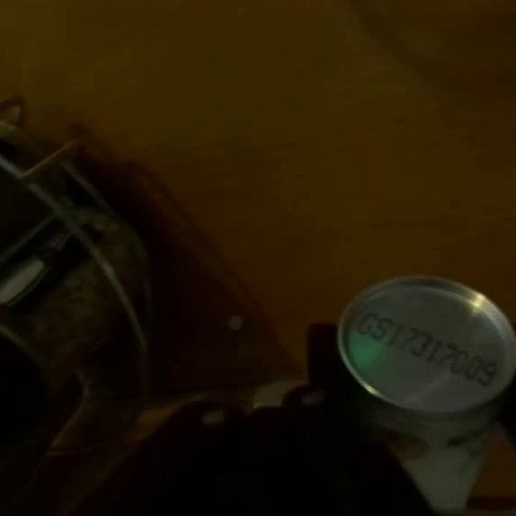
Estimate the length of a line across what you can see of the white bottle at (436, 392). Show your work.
True size ≈ 3.5 cm
Endpoints: (339, 358), (497, 414)
Size in pixels = √((497 − 339)² + (414 − 358)²) = 168 px
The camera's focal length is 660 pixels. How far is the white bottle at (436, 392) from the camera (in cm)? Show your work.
Distance from the camera = focal length × true size ÷ size in pixels = 660 × 3.5 ÷ 168 = 13.8 cm
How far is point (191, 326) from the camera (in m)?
0.303
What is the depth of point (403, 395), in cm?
13.6
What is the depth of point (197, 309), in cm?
29.6
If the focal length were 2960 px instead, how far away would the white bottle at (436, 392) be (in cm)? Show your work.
Distance from the camera = focal length × true size ÷ size in pixels = 2960 × 3.5 ÷ 168 = 61.7 cm
